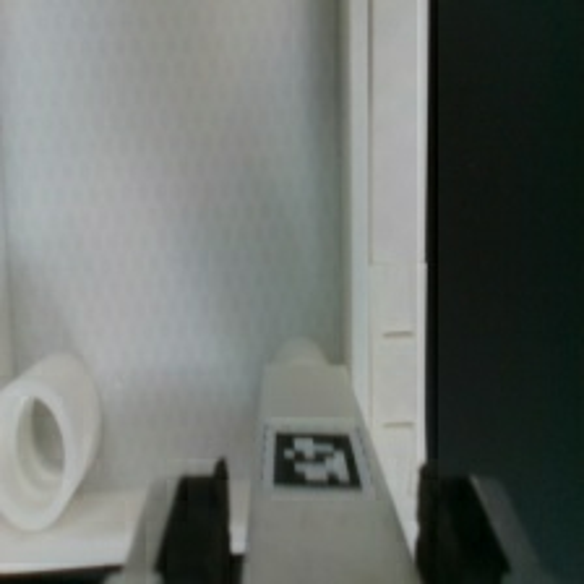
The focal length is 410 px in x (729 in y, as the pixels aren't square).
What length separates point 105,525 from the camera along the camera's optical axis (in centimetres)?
16.2

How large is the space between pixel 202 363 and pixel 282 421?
3.44 inches

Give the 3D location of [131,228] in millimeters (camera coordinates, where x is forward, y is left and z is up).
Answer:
(174, 69, 14)

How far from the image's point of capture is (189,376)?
180 millimetres

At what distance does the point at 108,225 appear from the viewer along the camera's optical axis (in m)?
0.17

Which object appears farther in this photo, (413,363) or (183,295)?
(183,295)

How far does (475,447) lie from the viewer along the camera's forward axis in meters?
0.19

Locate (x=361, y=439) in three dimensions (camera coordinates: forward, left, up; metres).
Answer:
(0.093, -0.015, -0.019)

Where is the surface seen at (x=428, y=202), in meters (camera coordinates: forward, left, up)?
(0.180, -0.058, 0.021)

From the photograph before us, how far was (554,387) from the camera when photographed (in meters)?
0.19

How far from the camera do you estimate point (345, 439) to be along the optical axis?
94 millimetres

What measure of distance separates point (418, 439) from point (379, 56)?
3.23 inches

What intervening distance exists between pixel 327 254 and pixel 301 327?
21 mm

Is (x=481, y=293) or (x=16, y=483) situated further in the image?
(x=481, y=293)

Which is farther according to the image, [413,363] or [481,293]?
[481,293]

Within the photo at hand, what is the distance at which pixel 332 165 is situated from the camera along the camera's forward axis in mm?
175

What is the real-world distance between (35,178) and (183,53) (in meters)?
0.07

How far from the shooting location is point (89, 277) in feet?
0.57

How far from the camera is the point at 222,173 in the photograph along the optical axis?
0.17 m

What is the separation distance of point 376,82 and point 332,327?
62mm

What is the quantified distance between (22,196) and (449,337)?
0.610 feet
